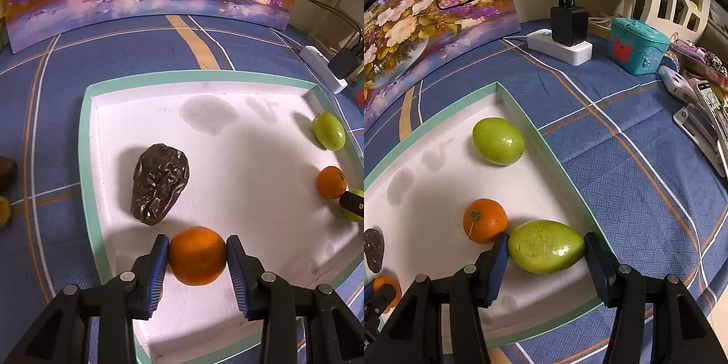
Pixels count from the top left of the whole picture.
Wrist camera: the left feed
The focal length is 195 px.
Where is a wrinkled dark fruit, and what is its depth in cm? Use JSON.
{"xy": [159, 184], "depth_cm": 12.2}
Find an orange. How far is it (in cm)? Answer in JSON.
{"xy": [197, 258], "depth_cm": 10.6}
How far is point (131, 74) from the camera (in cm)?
17.8
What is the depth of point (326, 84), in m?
0.28
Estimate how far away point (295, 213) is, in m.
0.17
